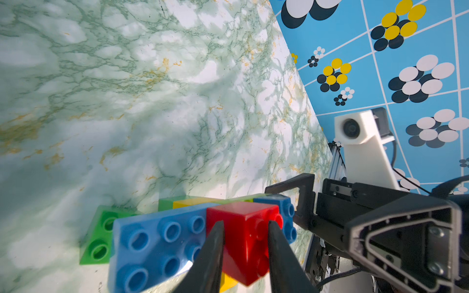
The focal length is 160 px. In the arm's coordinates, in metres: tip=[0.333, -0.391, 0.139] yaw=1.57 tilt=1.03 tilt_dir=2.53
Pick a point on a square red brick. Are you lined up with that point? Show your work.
Square red brick: at (243, 228)
Where the gripper would land if lowered straight down: (241, 230)
Error right in the picture ≈ -0.007 m
Error up in the picture ≈ 0.003 m
Picture right, in the arm's axes = (cos(yaw), sin(yaw)) = (cos(1.57), sin(1.57)) = (0.001, 1.000)
Picture up, in the arm's axes = (-sin(yaw), cos(yaw)) = (-1.000, 0.001)
Move = error right × picture right + error up × picture up = -0.007 × (0.001, 1.000) + 0.003 × (-1.000, 0.001) = (-0.003, -0.007) m
Goal = tip + move = (0.333, -0.391) + (-0.003, -0.007) = (0.330, -0.398) m
Length of the move = √((-0.003)² + (-0.007)²) = 0.008 m
Lined up (within 0.02 m)? 0.008 < 0.02, so yes
